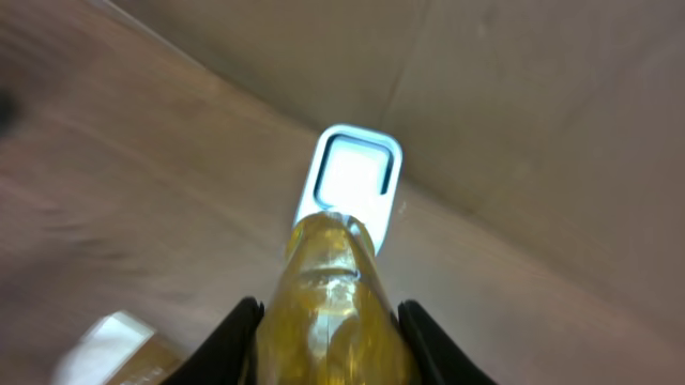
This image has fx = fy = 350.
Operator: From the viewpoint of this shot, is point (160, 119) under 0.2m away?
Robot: Nope
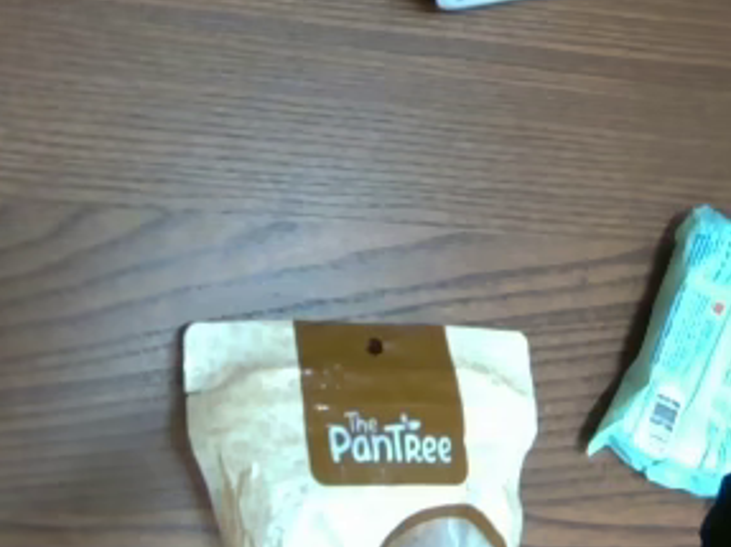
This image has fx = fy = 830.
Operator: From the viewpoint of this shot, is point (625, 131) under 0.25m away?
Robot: Nope
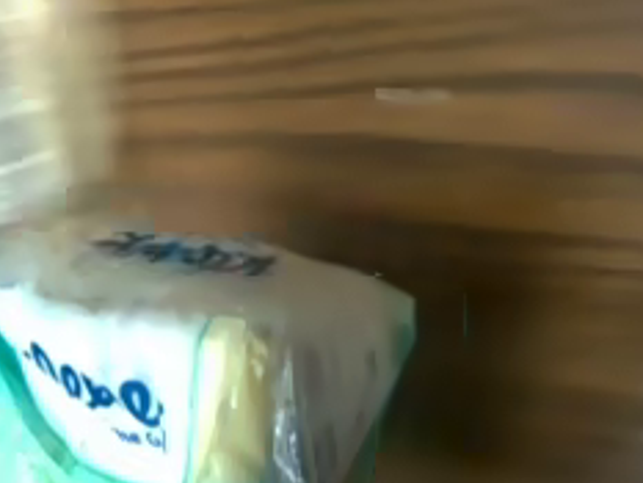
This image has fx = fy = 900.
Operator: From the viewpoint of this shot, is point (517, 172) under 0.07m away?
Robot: Nope
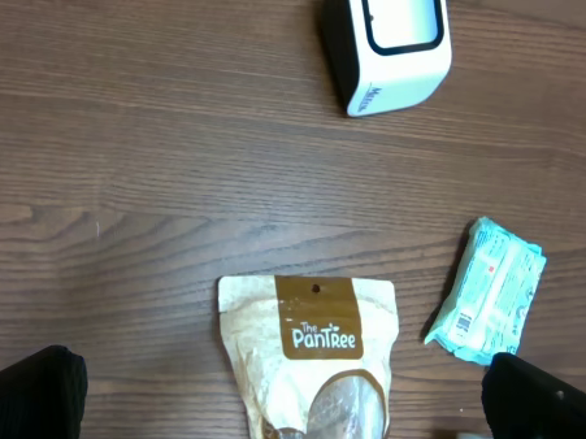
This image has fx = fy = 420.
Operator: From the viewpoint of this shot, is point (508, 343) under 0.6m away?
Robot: Yep
